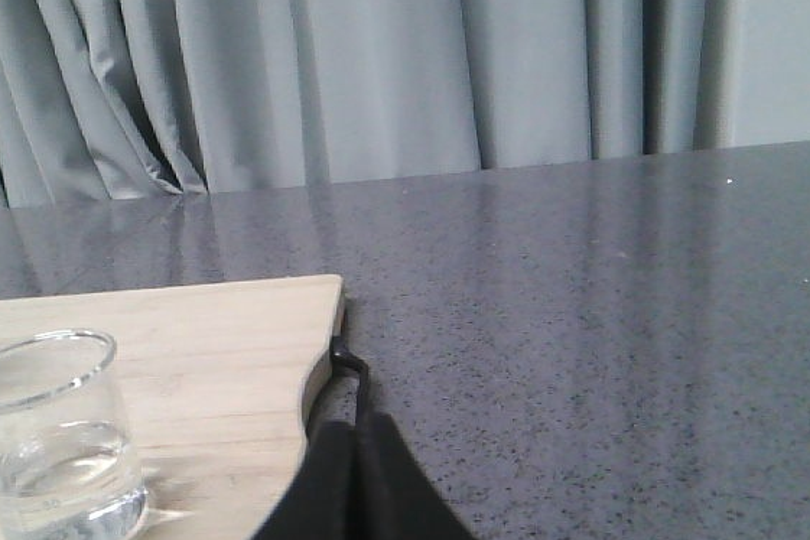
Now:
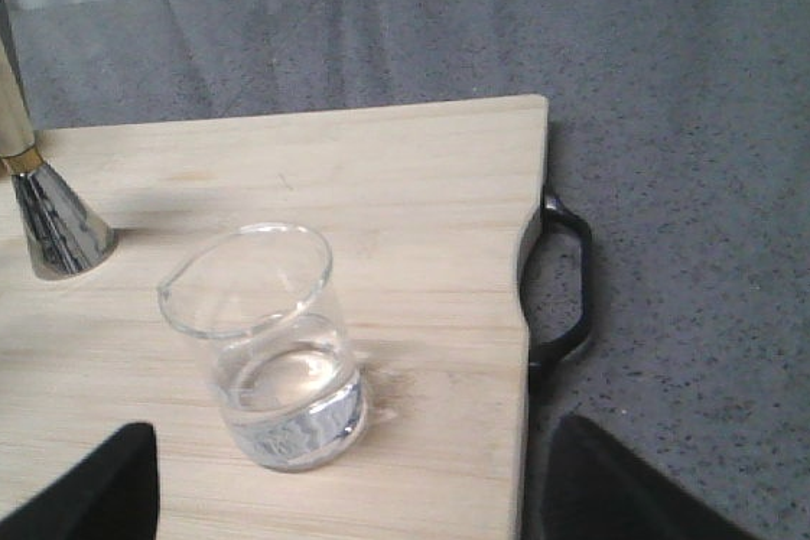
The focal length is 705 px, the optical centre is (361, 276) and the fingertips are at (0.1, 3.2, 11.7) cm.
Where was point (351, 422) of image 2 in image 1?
[131, 526]
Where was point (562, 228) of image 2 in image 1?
[349, 372]
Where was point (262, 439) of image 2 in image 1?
out of view
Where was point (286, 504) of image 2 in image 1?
out of view
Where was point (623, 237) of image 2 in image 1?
[397, 377]
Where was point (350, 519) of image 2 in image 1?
out of view
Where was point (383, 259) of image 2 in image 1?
[183, 395]
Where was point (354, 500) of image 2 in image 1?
out of view
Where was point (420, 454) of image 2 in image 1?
out of view
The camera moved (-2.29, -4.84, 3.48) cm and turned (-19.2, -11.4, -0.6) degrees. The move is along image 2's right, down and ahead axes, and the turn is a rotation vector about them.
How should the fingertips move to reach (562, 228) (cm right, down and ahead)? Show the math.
Same point in image 1: (349, 372)
Lens distortion: small
With the camera's turn undone = (349, 372) rotated by (19.2, 11.4, 0.6) degrees = (493, 133)
Shift in y = 133 - 228 = -95 px
Pixels from centre = 133 - 276 = -143 px
Depth = (focal length * move down - pixels from centre * move ahead) / shift = (705 * (-4.84) - (-143) * 3.48) / (-95) = (-3412.2 - (-497.64)) / (-95) = -2914.56 / (-95) = 30.7 cm
Right of the camera = (x - centre x) * depth / focal length = (562 - 361) * 30.7 / 705 = 8.8 cm
Down from the camera = (y - centre y) * depth / focal length = (228 - 276) * 30.7 / 705 = -2.1 cm
Offset = (right, down, depth) - fingertips = (8.8, -2.1, 30.7) - (0.1, 3.2, 11.7) = (8.7, -5.3, 19.0) cm
If I closed now, would that point be between the fingertips? no
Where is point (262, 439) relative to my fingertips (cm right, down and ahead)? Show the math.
Same point in image 1: out of view, so can't triangulate
Depth by eye: about 20.2 cm
Right of the camera = (x - centre x) * depth / focal length = (262 - 361) * 20.2 / 705 = -2.8 cm
Down from the camera = (y - centre y) * depth / focal length = (439 - 276) * 20.2 / 705 = 4.7 cm
Offset = (right, down, depth) - fingertips = (-2.8, 4.7, 20.2) - (0.1, 3.2, 11.7) = (-2.9, 1.5, 8.5) cm
If I closed now, would that point be between the fingertips? no
